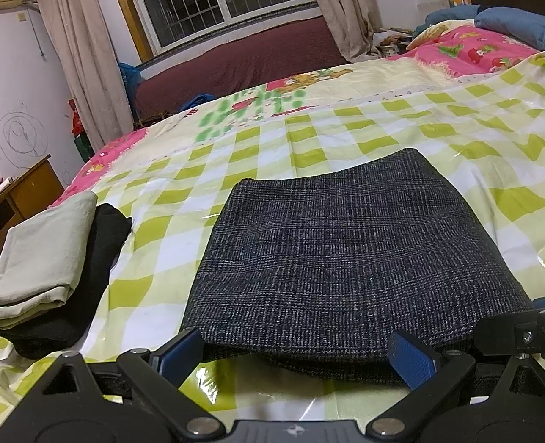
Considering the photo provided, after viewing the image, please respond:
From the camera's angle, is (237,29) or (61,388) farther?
(237,29)

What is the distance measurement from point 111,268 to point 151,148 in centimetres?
62.0

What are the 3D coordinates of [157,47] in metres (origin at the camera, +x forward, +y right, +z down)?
(2.240, -0.970, -1.474)

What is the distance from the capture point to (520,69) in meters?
0.53

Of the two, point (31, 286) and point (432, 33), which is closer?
point (31, 286)

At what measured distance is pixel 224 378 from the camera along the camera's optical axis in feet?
0.61

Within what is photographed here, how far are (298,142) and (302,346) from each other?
0.43m

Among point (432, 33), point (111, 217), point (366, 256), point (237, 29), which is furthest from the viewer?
point (237, 29)

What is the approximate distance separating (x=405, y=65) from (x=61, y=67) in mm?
2634

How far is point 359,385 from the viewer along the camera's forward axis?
15.7 cm

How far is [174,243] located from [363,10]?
2.27m

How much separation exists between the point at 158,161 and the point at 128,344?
0.58m

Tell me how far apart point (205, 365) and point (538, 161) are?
43.4cm

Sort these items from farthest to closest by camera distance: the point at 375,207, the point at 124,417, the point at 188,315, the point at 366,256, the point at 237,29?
1. the point at 237,29
2. the point at 375,207
3. the point at 366,256
4. the point at 188,315
5. the point at 124,417

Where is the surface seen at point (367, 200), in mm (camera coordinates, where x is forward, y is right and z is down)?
(260, 80, -19)

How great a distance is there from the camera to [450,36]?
0.85 m

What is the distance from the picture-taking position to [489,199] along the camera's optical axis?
10.44 inches

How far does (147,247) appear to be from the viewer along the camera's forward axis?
370 mm

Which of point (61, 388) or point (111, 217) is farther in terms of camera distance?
point (111, 217)

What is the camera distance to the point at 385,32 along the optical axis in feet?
6.05

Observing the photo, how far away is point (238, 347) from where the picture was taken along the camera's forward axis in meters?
0.15

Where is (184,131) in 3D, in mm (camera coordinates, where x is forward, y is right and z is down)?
(926, -271, -278)

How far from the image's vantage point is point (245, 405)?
0.17m
